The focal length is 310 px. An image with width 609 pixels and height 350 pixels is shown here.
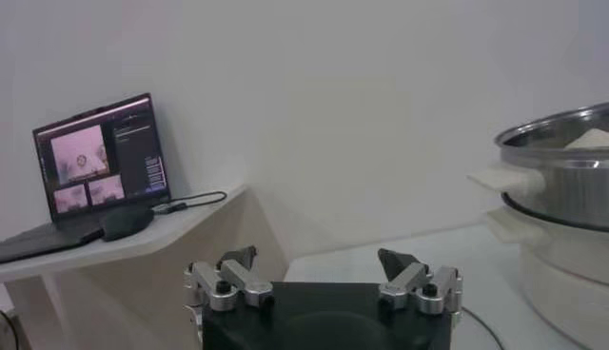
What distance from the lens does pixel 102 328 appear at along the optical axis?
2.985 feet

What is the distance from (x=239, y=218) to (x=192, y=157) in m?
0.187

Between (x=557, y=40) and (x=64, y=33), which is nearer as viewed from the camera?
(x=557, y=40)

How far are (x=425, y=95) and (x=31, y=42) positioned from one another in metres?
0.987

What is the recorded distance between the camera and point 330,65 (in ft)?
2.164

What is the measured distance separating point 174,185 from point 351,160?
44.5cm

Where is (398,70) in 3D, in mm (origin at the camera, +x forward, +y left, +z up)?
(635, -188, 214)

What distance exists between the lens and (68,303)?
92.1cm

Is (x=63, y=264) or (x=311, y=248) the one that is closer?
(x=63, y=264)

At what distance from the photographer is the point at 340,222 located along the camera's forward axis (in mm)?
713

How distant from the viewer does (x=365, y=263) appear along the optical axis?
2.035ft

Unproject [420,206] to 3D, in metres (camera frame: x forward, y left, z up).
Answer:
(0.671, -0.245, -0.065)

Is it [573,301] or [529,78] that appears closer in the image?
[573,301]

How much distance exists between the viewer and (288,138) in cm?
70.5

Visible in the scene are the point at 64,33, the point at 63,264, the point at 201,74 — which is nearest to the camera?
the point at 63,264

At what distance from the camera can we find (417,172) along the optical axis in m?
0.661

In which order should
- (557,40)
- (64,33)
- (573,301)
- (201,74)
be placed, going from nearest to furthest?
(573,301) → (557,40) → (201,74) → (64,33)

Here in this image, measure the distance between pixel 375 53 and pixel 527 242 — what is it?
0.453 metres

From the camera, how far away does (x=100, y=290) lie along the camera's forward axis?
2.906 ft

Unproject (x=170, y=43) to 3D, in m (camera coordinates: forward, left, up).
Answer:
(0.726, 0.316, 0.310)

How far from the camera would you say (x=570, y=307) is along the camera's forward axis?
322mm

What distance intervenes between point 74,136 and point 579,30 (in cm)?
112.3

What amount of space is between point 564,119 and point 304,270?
51.2 cm
